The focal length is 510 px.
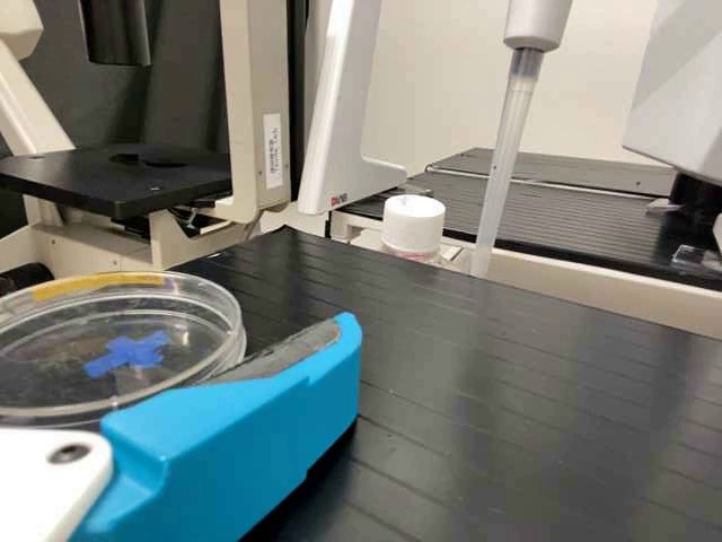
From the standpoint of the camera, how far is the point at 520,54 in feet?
0.931

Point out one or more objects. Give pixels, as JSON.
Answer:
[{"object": "white-capped bottle", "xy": [414, 224]}, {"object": "petri dish", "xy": [125, 353]}]

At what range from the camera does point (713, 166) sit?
341 millimetres

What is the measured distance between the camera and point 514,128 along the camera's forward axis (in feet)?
0.964

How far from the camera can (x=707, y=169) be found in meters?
0.345

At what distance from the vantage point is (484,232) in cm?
31.3
